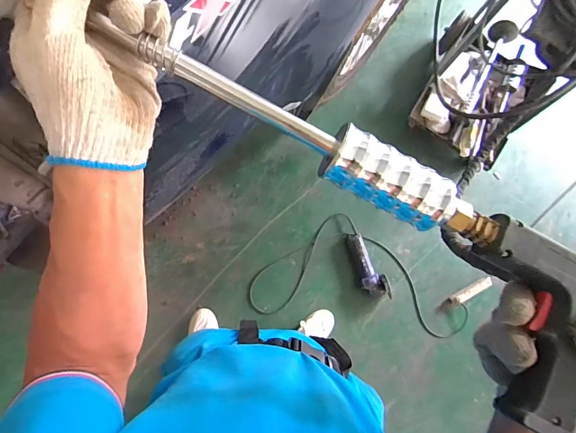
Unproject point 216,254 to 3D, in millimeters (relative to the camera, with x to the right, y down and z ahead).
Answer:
(-283, 149, 1465)

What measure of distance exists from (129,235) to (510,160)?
1.894 m

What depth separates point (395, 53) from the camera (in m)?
1.831

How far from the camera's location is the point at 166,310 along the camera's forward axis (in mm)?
1401

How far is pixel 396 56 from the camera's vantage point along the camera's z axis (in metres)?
1.834

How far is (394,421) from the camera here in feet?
4.365

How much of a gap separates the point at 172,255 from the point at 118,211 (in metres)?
1.209

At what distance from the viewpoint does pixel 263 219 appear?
1.523 metres

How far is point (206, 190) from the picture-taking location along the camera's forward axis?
59.65 inches

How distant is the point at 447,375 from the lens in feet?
4.879

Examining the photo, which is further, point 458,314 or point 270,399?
point 458,314

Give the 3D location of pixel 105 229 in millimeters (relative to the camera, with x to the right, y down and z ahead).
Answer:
(-140, 10, 285)

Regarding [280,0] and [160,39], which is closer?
[160,39]

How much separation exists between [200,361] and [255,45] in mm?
475

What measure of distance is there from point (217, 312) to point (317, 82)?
2.903ft

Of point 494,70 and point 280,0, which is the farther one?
point 494,70

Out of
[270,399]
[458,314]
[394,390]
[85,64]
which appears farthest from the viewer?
[458,314]

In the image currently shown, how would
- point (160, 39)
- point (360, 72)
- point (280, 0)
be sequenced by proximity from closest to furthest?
point (160, 39) < point (280, 0) < point (360, 72)

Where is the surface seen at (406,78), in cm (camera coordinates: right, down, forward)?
(56.5, -65.9, 184.3)

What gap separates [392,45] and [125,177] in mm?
1838

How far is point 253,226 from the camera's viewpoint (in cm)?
149.9

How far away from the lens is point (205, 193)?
1510 mm

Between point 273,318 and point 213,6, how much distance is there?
116.5 cm
